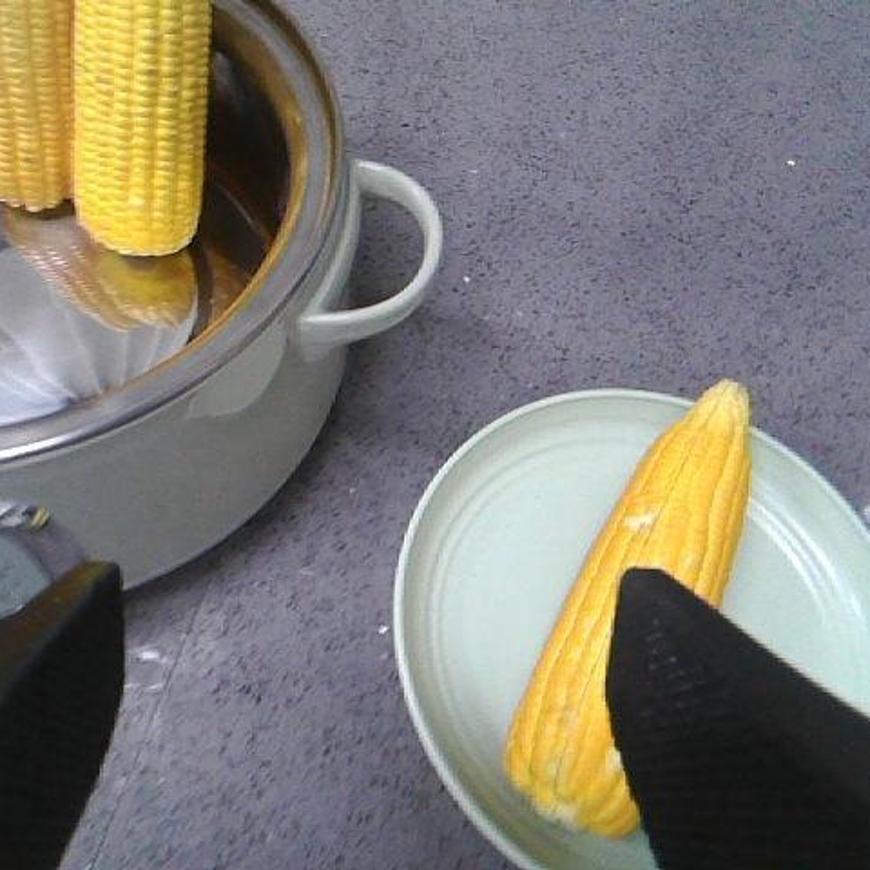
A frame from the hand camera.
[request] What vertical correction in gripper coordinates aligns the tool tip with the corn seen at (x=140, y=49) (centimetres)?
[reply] 7.4 cm up
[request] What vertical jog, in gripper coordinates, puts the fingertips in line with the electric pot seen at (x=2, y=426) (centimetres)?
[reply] 2.5 cm down
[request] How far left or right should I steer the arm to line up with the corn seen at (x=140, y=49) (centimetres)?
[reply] 8.0 cm left
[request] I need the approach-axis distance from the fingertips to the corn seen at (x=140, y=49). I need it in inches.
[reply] about 9.3 in
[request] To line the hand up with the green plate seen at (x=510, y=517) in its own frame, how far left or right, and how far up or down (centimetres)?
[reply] 5.8 cm right / 10.8 cm down
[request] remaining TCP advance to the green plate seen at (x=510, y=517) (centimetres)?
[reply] about 23.3 cm
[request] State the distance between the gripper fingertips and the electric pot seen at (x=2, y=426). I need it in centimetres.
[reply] about 16.9 cm
